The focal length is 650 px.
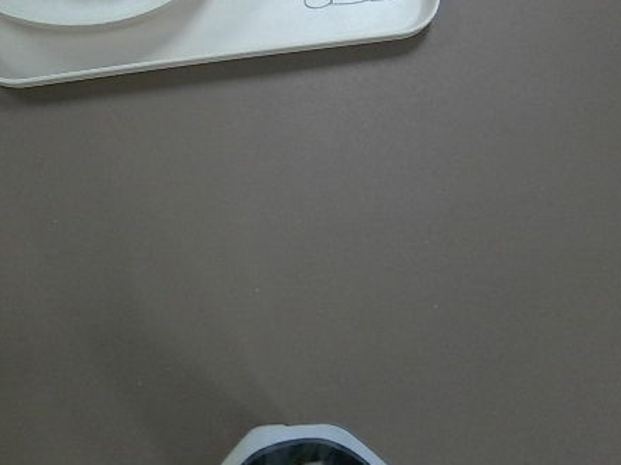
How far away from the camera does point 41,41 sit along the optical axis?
40.1 centimetres

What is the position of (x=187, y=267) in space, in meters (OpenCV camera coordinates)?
(-0.071, 0.020, 0.374)

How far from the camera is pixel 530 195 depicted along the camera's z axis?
0.41 metres

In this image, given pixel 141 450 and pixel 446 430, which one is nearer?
pixel 141 450

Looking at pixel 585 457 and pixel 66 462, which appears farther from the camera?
pixel 585 457

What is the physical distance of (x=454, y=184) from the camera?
0.41 metres

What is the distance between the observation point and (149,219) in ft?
1.24

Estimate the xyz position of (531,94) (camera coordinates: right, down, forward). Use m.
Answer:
(0.145, -0.091, 0.437)

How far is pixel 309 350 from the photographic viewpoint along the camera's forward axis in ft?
1.21

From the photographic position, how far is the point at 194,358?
0.36m

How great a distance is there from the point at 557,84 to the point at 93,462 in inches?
14.43

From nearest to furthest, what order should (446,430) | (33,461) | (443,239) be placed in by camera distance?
(33,461), (446,430), (443,239)

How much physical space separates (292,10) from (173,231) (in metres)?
0.17

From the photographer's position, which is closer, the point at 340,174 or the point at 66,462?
the point at 66,462

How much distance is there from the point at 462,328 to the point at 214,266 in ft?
0.48

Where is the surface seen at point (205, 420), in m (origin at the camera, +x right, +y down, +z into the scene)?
(-0.056, 0.101, 0.350)

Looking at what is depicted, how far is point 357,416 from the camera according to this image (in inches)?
14.20

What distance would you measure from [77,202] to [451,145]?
233 millimetres

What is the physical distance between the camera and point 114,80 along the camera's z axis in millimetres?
403

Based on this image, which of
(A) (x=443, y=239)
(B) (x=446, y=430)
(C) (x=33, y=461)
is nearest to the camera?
(C) (x=33, y=461)

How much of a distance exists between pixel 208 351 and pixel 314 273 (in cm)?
7.5

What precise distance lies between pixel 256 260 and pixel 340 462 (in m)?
0.19

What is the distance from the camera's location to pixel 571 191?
418 mm
